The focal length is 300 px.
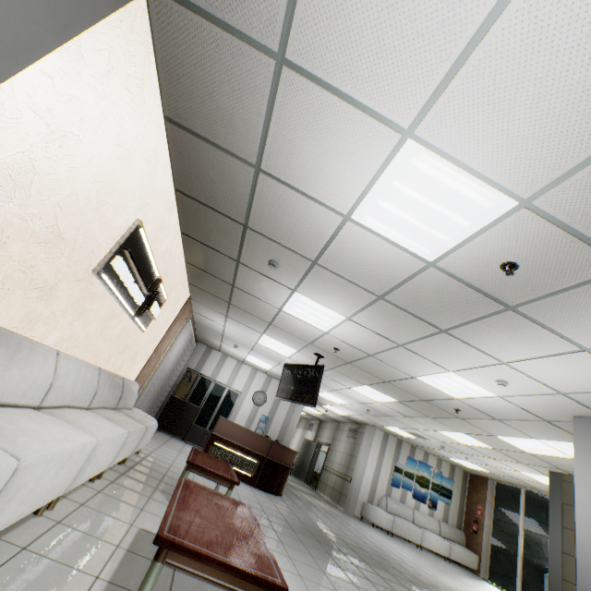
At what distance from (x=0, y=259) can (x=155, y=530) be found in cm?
283

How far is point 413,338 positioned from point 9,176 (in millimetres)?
4687

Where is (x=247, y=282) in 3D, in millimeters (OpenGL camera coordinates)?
(-852, 235, -5191)

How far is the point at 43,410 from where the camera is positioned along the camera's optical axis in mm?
2672

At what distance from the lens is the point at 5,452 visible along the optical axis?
1.53 meters

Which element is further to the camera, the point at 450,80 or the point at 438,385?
the point at 438,385

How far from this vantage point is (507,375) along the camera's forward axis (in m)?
4.38

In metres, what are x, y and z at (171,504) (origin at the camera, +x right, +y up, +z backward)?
(-0.88, -1.48, -2.09)

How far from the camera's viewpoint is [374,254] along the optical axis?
129 inches

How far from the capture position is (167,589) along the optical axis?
215 cm

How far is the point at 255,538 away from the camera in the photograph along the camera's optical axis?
2.18 m

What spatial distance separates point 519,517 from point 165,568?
13290 mm

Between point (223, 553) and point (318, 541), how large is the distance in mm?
4761

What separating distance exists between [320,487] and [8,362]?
1491cm

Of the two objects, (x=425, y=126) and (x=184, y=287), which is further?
(x=184, y=287)

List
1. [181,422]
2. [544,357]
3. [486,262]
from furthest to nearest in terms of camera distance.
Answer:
[181,422] > [544,357] > [486,262]

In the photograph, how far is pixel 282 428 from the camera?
11477 millimetres

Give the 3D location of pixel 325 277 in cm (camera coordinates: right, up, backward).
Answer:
(41, 25, -406)

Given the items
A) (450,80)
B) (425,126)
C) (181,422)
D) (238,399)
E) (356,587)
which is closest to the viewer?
(450,80)

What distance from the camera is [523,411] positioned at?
5.25m

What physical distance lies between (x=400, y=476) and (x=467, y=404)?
7884 millimetres

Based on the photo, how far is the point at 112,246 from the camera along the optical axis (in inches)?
120

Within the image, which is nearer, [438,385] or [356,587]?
[356,587]
